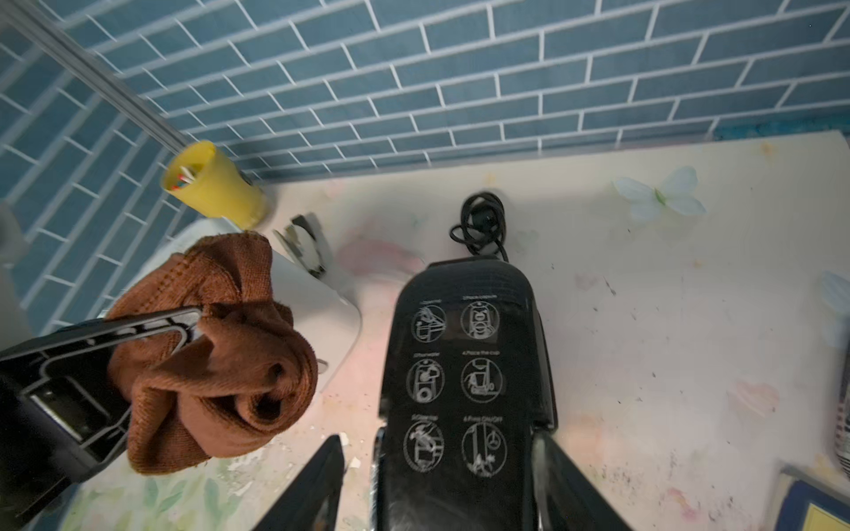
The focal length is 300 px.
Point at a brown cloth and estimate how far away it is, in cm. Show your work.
Location: (219, 395)
Opposite edges: (183, 254), (234, 456)
Apparent size = sqrt((234 - 183)^2 + (456 - 254)^2) = 208 px
Physical size ≈ 10.8 cm
Distance from the camera = focal length * physical size / apparent size = 300 * 10.8 / 208 = 15.6 cm
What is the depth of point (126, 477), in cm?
49.4
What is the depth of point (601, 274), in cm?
41.6
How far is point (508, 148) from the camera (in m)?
0.558
